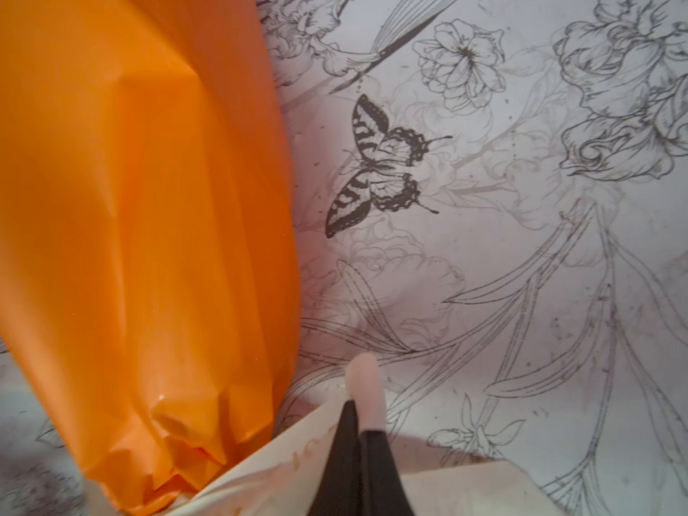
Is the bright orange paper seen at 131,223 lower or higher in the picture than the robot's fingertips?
Higher.

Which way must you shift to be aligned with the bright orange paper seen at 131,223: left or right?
Left.

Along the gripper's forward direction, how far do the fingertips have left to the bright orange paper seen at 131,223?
35mm.

